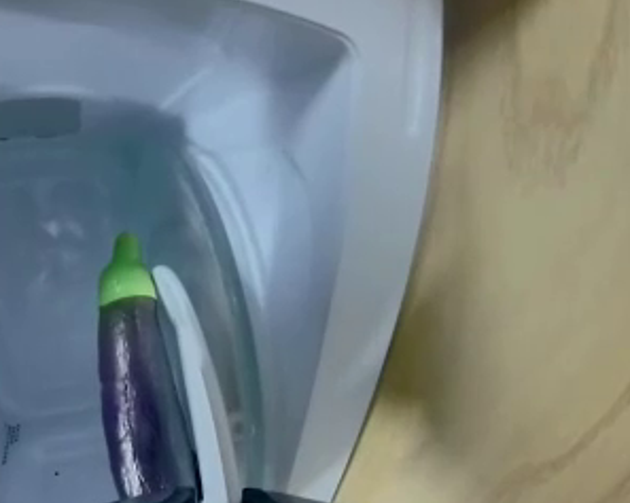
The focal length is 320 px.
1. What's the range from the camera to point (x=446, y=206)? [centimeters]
Depth: 10.8cm.
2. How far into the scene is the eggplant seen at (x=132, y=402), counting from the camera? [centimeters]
Looks like 10.5cm.
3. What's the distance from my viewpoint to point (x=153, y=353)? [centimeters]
I'd say 11.7cm.
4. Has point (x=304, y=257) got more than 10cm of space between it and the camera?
No.
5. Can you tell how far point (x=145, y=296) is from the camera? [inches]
I'd say 5.0in.
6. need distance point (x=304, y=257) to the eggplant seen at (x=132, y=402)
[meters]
It comes to 0.093m.
